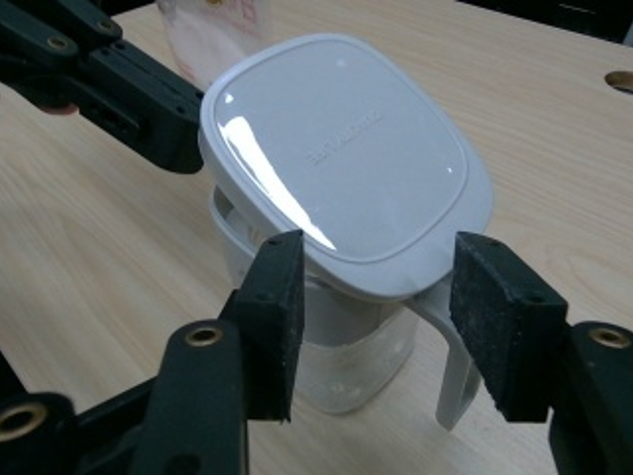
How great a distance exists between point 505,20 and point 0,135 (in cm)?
54.1

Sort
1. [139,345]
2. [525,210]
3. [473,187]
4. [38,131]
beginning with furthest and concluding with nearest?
[38,131] > [525,210] > [139,345] > [473,187]

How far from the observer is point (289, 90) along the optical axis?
0.133m

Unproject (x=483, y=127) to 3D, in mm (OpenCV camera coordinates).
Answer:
(142, -93, 355)

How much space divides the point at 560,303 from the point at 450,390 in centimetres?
9.7

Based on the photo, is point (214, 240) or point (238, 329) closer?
point (238, 329)

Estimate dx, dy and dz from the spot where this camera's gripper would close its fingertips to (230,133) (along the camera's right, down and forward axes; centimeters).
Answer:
(-3.9, -3.6, 1.1)

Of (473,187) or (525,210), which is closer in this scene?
(473,187)

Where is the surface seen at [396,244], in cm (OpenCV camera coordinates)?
(2.2, 0.2, 11.5)

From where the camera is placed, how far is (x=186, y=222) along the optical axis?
29.6 centimetres

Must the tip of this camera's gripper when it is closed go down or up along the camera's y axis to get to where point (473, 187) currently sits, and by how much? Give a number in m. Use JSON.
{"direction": "up", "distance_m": 0.023}

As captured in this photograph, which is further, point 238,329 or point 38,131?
point 38,131

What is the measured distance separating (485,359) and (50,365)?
23.1 cm

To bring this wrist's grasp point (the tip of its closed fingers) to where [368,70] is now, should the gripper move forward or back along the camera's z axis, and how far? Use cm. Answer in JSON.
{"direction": "forward", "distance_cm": 3.4}

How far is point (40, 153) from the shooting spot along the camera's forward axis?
0.360 m

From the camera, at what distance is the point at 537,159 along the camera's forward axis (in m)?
0.323

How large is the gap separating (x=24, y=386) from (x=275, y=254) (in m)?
0.209

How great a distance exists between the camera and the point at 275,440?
0.197 meters

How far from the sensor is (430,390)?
0.207m

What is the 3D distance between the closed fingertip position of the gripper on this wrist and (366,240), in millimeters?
10

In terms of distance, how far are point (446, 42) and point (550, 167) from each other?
0.225 m

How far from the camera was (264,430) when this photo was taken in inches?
7.88

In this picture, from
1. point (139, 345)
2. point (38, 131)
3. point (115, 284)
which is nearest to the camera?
point (139, 345)

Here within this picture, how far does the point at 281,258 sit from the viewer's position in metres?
0.083

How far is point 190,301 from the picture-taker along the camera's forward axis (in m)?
0.251

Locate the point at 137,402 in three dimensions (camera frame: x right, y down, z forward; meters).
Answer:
(-0.026, 0.025, 0.065)

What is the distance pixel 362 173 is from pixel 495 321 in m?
0.067
